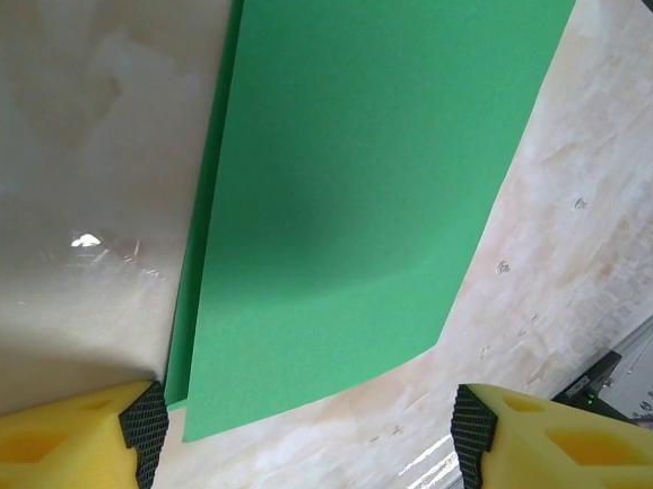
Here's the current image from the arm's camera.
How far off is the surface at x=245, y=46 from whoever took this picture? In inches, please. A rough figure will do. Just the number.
3
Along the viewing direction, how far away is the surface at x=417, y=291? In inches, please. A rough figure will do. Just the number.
6
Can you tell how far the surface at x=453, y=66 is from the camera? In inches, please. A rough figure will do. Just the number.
4
